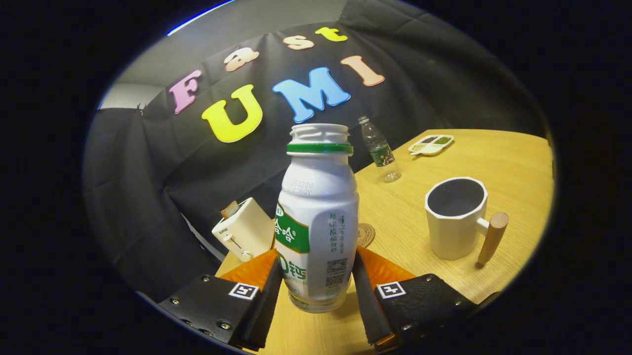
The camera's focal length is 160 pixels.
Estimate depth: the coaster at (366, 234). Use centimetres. roughly 28.6 cm
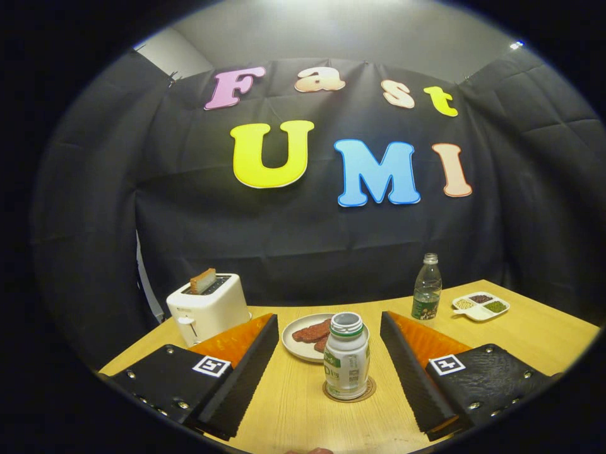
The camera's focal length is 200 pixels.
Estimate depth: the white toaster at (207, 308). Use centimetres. roughly 29.3 cm
